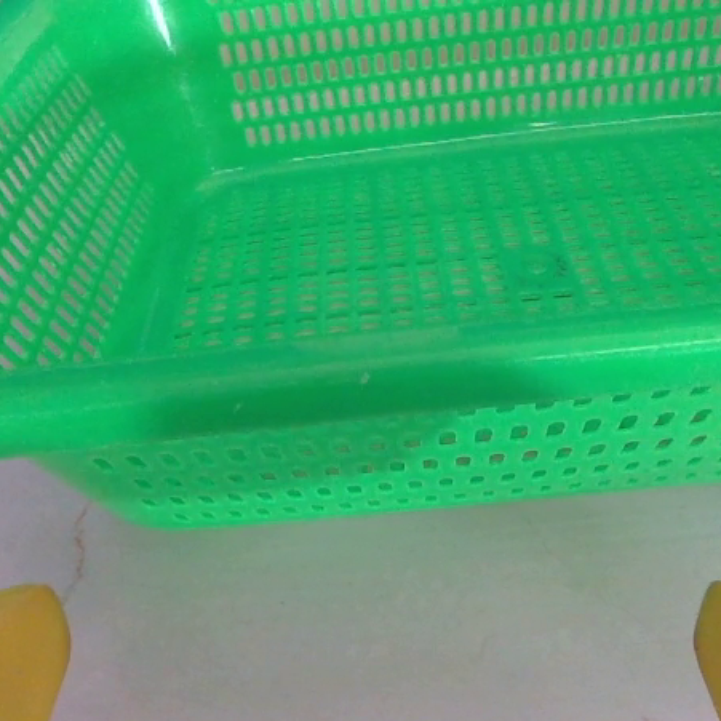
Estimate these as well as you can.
Estimate how much forward motion is left before the fingertips draw even with the green basket at (231, 259). Answer in a sentence.
Ignoring sideways offset, the green basket at (231, 259) is ahead of the fingertips along the gripper's pointing direction by 18.4cm.
The gripper needs to line up with the green basket at (231, 259); what side-to-side move does that take? Answer in a sentence.
The lateral offset of the green basket at (231, 259) from the gripper fingertips is 5.9cm to the left.
by how far is the green basket at (231, 259) above or below the gripper axis in the wrist cam image
Answer in a sentence.
Viewed through the wrist-mounted camera, the green basket at (231, 259) is displaced vertically from the gripper's boresight by 0.6cm up.
